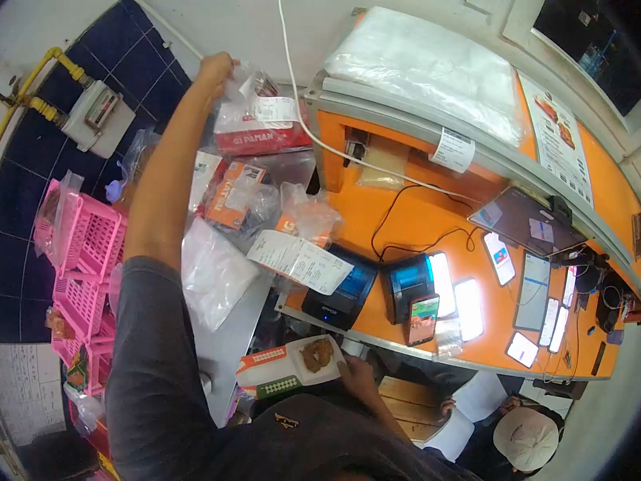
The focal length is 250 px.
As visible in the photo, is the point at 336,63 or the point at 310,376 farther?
the point at 310,376

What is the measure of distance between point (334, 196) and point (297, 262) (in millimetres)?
242

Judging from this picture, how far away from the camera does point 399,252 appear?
0.615 metres

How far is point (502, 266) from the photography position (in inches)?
22.94

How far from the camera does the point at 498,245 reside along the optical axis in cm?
59.6

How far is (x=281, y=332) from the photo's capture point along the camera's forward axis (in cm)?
107.4

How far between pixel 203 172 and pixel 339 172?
0.373 metres

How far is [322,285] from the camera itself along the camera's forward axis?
0.488 m

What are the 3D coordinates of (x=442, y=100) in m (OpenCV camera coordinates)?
(0.173, -0.191, 0.271)

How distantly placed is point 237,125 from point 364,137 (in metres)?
0.334

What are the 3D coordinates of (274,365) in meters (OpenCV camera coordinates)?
(-0.098, 0.276, 0.492)

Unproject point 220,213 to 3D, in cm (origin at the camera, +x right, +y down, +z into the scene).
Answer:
(-25.1, -6.8, 58.7)

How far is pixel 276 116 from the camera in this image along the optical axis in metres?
0.481

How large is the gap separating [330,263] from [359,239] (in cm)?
16.9

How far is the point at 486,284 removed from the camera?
579mm

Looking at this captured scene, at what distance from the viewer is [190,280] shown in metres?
0.613

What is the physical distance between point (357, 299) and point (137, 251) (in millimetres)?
429

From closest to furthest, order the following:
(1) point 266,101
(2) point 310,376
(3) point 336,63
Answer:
1. (3) point 336,63
2. (1) point 266,101
3. (2) point 310,376

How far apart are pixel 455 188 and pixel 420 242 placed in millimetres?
221

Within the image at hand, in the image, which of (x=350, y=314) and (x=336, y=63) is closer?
(x=336, y=63)

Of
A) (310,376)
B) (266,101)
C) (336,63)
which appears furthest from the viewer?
(310,376)

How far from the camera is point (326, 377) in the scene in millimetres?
530
